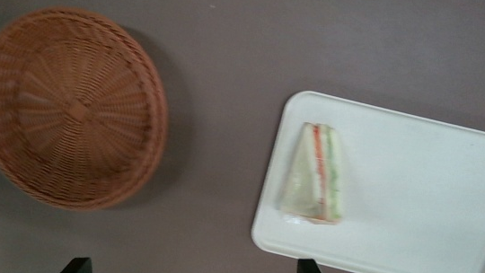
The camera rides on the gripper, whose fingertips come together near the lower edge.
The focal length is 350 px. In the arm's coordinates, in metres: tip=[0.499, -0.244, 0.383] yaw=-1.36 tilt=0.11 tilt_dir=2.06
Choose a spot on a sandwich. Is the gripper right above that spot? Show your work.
Sandwich: pixel (314, 174)
Where the gripper would land: (240, 136)
Offset right in the picture ~ 0.115 m
Offset up in the picture ~ -0.057 m
Picture right, in the arm's axes = (cos(yaw), sin(yaw)) = (cos(-1.36), sin(-1.36)) = (0.209, -0.978)
Picture up, in the arm's axes = (-sin(yaw), cos(yaw)) = (0.978, 0.209)
Move = offset right * picture right + offset up * picture up = 0.115 * (0.209, -0.978) + (-0.057) * (0.978, 0.209) = (-0.032, -0.124) m
New position = tip + move = (0.499, -0.244) + (-0.032, -0.124) = (0.467, -0.368) m
Length of the move = sqrt((-0.032)**2 + (-0.124)**2) = 0.128 m
Lined up (within 0.02 m)? 0.128 >= 0.02, so no
